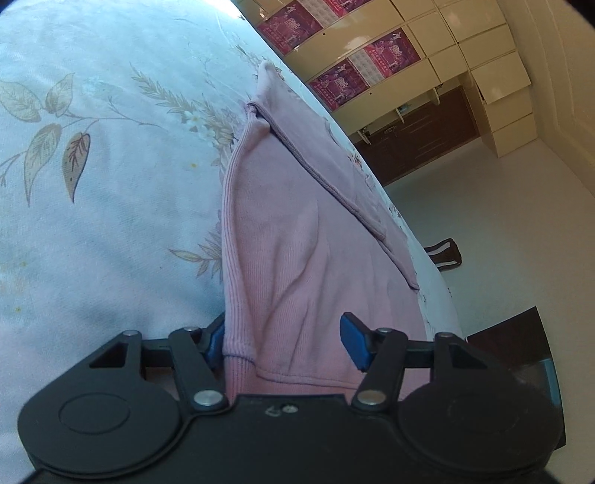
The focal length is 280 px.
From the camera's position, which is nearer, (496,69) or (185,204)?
(185,204)

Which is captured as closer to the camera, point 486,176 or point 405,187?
point 486,176

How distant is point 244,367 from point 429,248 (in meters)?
3.010

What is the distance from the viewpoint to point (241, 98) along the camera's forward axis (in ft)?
0.843

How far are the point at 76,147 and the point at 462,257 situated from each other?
2946mm

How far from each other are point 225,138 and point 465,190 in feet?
10.866

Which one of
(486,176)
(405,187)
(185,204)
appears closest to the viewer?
(185,204)

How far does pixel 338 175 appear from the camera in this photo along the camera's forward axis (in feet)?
1.283

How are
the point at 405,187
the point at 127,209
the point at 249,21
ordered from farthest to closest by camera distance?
the point at 405,187 → the point at 249,21 → the point at 127,209

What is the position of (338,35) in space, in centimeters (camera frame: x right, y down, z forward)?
(40.4, -187.8, 181.7)

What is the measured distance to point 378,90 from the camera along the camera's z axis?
7.259 ft

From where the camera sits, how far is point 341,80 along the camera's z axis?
7.089ft

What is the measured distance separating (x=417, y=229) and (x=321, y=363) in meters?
3.147

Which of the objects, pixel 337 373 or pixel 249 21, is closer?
pixel 337 373

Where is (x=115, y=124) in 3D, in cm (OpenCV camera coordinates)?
(-9.6, -7.1, 11.7)

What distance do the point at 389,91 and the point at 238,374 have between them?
9.167 feet

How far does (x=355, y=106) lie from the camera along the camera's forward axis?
2.366m

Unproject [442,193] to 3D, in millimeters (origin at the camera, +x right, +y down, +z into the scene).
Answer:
(1809, -729, 2930)

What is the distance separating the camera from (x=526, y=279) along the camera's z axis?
1.790m

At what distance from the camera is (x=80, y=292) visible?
80 millimetres

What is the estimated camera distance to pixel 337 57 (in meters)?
1.989

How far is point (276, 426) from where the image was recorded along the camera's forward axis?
0.053 meters

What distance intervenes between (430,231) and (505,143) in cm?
153.0
